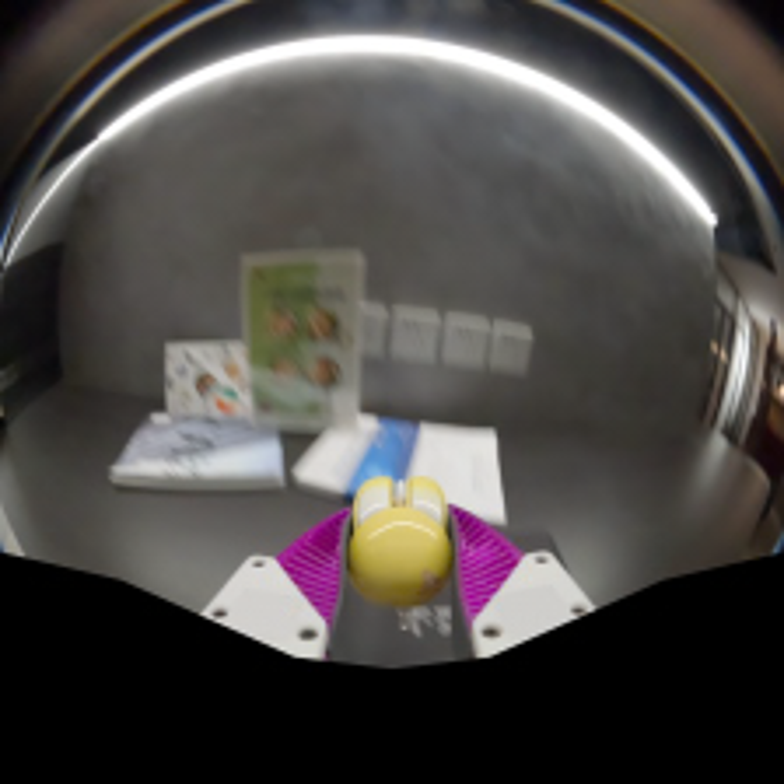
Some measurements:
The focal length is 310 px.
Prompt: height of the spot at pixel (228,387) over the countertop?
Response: 6.0 cm

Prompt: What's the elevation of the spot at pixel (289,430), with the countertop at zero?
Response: 0.0 cm

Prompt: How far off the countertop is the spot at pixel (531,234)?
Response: 44.4 cm

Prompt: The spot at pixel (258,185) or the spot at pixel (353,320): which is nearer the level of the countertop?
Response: the spot at pixel (353,320)

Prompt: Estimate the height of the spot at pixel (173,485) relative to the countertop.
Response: 0.0 cm

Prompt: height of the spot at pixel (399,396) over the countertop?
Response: 6.1 cm

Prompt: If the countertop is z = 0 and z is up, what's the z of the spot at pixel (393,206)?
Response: 43.9 cm

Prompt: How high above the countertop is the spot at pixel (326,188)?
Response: 46.8 cm

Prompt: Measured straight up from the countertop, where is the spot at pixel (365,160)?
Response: 53.6 cm

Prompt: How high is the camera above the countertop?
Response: 29.4 cm

